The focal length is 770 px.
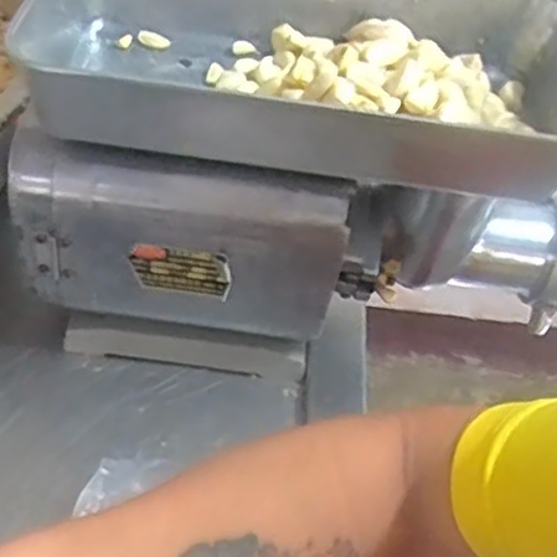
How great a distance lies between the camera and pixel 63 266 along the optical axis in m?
0.59

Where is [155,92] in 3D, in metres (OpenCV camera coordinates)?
(-0.077, -0.115, 0.483)

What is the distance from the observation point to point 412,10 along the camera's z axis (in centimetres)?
62.8

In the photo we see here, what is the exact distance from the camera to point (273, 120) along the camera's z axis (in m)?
0.50

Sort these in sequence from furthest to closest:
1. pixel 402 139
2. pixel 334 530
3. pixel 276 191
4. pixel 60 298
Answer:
pixel 60 298, pixel 276 191, pixel 402 139, pixel 334 530

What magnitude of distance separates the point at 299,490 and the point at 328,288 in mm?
278

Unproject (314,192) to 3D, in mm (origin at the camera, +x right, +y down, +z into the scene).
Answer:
(25, -61, 564)

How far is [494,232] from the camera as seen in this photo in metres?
0.66

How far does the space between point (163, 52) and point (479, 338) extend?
126.7 cm

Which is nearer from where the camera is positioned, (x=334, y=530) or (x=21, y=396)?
(x=334, y=530)

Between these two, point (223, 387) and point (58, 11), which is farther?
point (223, 387)

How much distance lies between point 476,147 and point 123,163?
0.24 meters

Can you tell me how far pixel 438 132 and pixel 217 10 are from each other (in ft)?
0.82

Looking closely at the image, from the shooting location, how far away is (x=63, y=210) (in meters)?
0.56

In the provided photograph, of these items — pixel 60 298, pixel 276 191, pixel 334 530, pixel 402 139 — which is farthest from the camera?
pixel 60 298

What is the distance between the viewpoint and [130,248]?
582 mm

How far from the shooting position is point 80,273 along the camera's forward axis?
0.60 m

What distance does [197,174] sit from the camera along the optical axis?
552 mm

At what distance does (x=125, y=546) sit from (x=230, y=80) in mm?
370

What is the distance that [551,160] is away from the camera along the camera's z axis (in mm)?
496

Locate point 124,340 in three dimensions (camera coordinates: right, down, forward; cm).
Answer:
(-13.7, 5.5, 67.0)

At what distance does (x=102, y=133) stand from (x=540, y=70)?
1.137 ft

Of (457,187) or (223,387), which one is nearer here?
(457,187)
